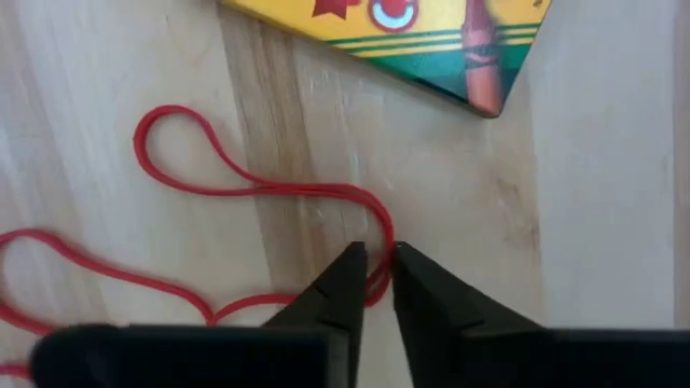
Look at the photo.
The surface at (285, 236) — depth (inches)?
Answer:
4.3 in
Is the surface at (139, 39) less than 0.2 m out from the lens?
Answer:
Yes
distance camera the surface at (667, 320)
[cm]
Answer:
11.9 cm
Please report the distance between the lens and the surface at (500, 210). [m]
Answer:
0.111 m
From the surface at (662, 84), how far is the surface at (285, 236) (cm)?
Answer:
12.5 cm
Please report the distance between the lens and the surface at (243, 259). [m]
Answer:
0.110 m
